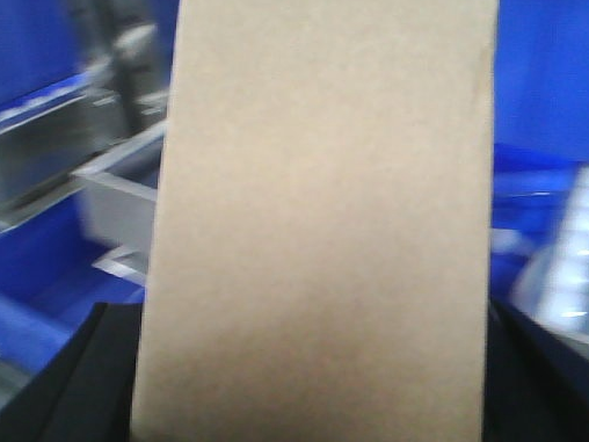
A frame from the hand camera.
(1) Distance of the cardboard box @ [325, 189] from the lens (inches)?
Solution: 3.2 in
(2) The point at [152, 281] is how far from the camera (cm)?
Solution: 8.3 cm
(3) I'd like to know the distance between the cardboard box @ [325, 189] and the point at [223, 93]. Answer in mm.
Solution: 21 mm
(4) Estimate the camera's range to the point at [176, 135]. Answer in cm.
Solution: 8.3 cm
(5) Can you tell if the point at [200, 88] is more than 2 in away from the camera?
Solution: yes
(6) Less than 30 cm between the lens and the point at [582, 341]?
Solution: no
